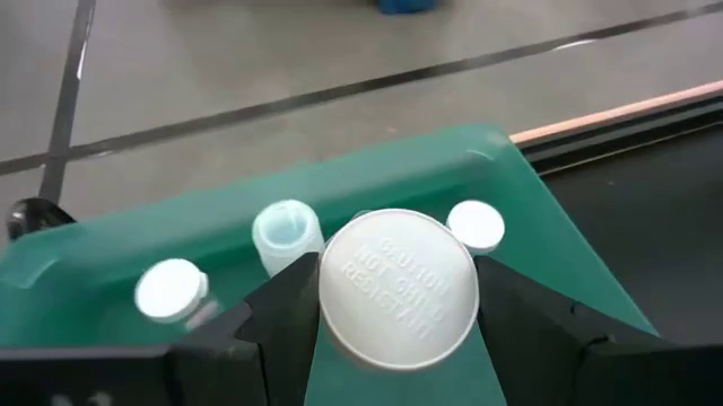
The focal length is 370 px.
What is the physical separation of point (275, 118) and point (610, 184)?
1363 mm

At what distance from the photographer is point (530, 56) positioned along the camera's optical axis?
167.4 centimetres

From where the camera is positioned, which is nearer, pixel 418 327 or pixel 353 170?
pixel 418 327

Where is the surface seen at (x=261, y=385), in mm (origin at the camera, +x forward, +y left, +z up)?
(60, 17, -30)

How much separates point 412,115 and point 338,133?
31.2 cm

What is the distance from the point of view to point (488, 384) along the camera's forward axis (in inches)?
7.43

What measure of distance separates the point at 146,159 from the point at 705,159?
5.013ft

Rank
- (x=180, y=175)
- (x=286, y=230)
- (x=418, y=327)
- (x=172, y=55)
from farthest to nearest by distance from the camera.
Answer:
(x=172, y=55), (x=180, y=175), (x=286, y=230), (x=418, y=327)

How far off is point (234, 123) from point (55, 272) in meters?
1.382

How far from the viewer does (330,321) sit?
96mm

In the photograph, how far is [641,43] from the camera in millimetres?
1722

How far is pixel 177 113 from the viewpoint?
4.896ft

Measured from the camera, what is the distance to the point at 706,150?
0.282 meters

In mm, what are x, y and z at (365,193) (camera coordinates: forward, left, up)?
(204, 0, 7)

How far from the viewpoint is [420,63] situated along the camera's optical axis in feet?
5.440

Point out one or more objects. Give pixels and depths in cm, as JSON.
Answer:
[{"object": "white cap", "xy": [397, 287], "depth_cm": 9.8}]

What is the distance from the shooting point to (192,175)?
1.312 meters

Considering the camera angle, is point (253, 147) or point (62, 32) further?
point (62, 32)
